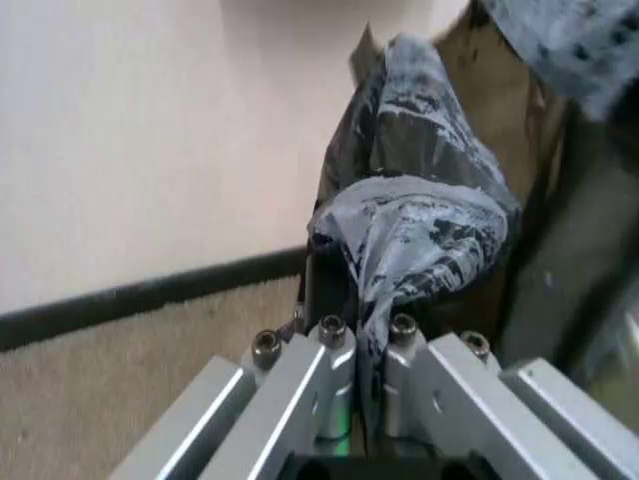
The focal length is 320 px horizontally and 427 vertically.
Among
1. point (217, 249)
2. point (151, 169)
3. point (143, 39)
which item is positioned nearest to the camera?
point (143, 39)

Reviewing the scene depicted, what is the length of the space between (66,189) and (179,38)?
21.1 centimetres

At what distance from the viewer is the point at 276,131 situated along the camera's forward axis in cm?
47.0

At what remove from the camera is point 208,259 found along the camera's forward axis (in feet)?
1.803

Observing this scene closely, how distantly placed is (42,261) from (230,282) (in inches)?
10.63

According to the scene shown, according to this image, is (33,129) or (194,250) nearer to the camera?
(33,129)

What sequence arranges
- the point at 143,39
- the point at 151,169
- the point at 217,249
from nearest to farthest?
1. the point at 143,39
2. the point at 151,169
3. the point at 217,249

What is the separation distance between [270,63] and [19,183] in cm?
32.5

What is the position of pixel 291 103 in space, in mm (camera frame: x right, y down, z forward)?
(-39, -146, 455)

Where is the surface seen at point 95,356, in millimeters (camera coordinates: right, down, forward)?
(-359, 137, 513)

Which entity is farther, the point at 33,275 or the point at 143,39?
the point at 33,275

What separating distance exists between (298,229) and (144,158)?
258 mm

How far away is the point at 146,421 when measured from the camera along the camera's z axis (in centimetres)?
46.6

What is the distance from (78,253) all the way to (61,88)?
187 millimetres

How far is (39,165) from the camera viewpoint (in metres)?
0.386

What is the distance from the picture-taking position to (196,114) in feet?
1.371

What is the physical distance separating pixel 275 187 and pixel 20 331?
1.387 feet

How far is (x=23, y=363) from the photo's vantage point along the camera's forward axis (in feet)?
1.617

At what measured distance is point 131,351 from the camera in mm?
525

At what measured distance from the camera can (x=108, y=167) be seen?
415 millimetres

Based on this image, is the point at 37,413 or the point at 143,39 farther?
the point at 37,413

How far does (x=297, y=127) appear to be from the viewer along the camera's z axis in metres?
0.477

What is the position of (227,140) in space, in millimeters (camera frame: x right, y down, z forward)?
(-128, -107, 452)
